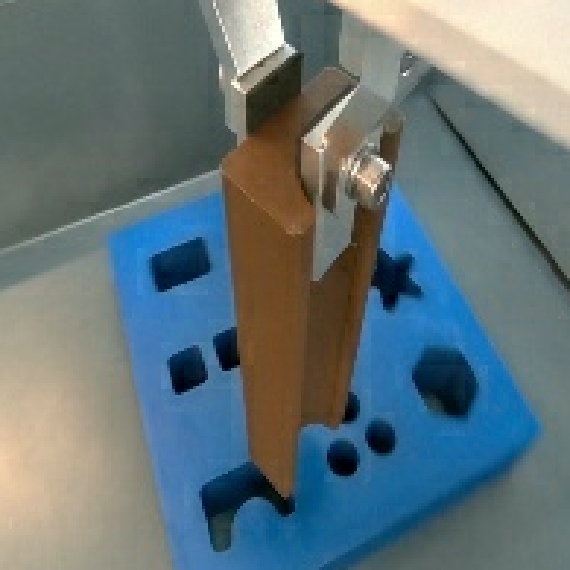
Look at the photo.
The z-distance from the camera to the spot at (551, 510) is 310 millimeters.
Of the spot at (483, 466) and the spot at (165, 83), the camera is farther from the spot at (165, 83).
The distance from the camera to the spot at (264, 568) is 242 millimeters.
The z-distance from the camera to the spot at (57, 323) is 371 millimeters.
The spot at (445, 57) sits 76 millimeters from the camera.
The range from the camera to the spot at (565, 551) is 297 millimeters.
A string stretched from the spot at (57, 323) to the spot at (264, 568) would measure 239 millimeters.
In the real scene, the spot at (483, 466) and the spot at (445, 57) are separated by 243 millimeters, point to point.
